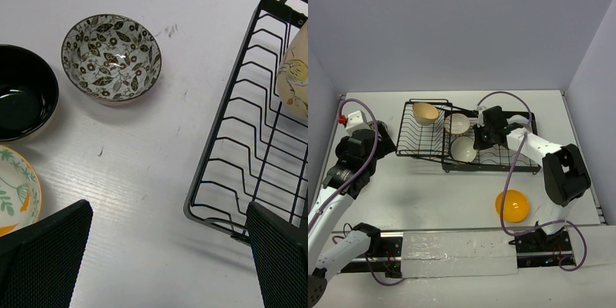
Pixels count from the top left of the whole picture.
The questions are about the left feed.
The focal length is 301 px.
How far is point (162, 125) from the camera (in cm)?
41.0
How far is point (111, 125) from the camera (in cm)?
39.4
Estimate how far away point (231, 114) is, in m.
0.44
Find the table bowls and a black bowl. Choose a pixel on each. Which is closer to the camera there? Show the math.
Table bowls: pixel (112, 58), depth ~ 40.3 cm
Black bowl: pixel (0, 92), depth ~ 35.3 cm
Comparison: 35.3 < 40.3
Answer: black bowl
